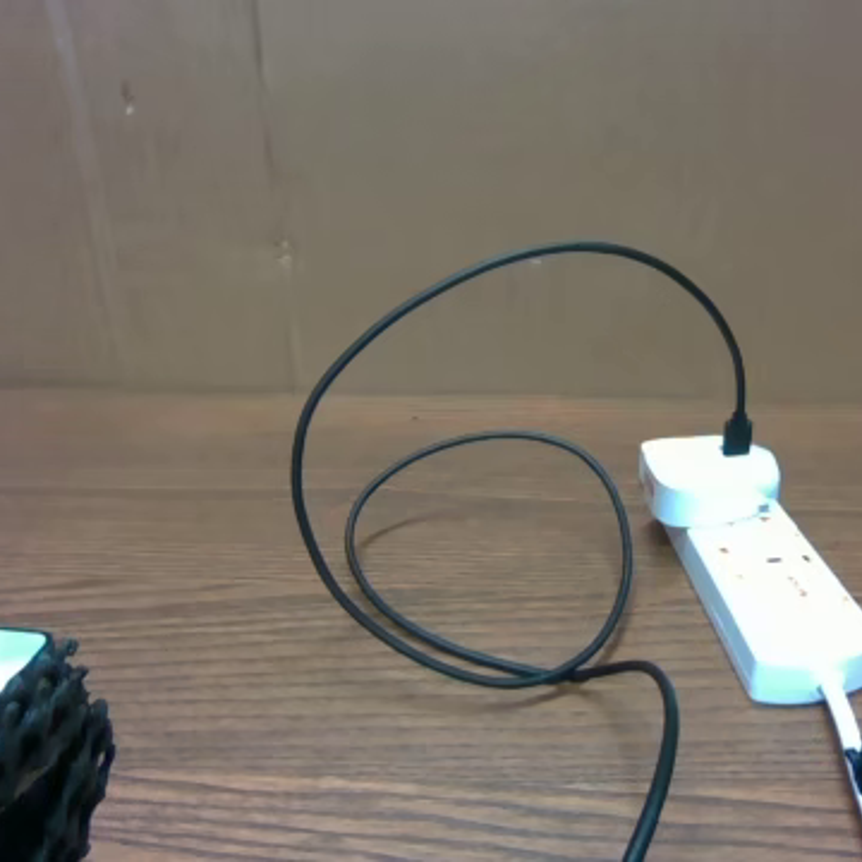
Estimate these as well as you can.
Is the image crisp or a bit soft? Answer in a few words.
A bit soft
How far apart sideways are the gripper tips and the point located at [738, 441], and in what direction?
127 millimetres right
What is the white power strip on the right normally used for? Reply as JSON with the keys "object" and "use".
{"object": "power strip", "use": "supplying electricity to several plugged-in devices"}
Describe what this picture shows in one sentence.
A looped black cable runs from a white adapter plugged into a white power strip on a brown wood-grain surface, with a plain brownish panel behind and a dark, bumpy gripper part at the lower left.
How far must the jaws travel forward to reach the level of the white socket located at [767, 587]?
Approx. 234 millimetres
